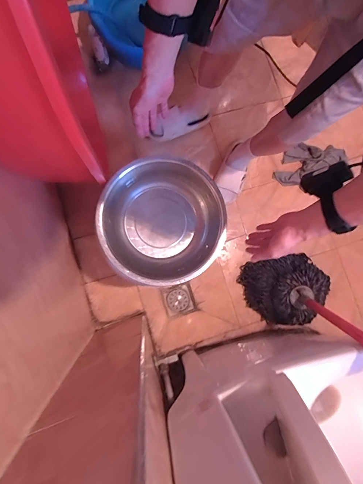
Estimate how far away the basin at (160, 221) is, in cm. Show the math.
Edges: (95, 221), (227, 221)
Real span: about 30.7 cm
Apparent span = 227 - 95 = 132 px
Focal length: about 290 px
Depth = focal length * real span / apparent span = 290 * 30.7 / 132 = 67.4 cm
